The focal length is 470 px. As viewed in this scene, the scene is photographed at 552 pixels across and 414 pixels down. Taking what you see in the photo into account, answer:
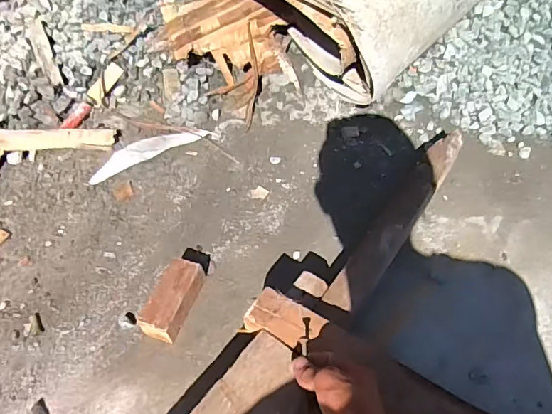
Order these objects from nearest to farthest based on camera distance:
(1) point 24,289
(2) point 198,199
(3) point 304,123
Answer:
(1) point 24,289 → (2) point 198,199 → (3) point 304,123

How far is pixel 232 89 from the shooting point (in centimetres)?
93.6

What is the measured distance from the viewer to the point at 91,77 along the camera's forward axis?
3.234 feet

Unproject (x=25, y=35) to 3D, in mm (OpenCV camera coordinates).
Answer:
(-523, -357, 1007)

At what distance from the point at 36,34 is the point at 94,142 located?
0.304 metres

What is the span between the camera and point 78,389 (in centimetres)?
60.6

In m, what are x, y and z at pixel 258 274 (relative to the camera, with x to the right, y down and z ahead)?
(-0.026, 0.101, 0.701)

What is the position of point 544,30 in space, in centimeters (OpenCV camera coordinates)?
(56.4, -37.0, 96.3)

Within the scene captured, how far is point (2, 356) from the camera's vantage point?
2.120 feet

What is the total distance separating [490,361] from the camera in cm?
59.8

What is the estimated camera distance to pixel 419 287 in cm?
65.5

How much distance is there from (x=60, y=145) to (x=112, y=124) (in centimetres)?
10.4

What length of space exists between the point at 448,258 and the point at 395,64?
31.9 cm

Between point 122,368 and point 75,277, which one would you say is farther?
point 75,277

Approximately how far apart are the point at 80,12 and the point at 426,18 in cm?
71.5

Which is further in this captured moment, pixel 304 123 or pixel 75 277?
pixel 304 123

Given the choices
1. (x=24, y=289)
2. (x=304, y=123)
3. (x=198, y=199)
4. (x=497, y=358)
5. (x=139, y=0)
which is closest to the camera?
(x=497, y=358)

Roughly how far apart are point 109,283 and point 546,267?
2.123 ft

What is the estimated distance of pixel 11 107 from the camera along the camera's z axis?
0.944 meters

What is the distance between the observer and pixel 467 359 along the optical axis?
1.968ft

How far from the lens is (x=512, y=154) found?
0.825 metres

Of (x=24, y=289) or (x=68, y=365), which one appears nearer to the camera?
(x=68, y=365)

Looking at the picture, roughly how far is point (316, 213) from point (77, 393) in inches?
16.54
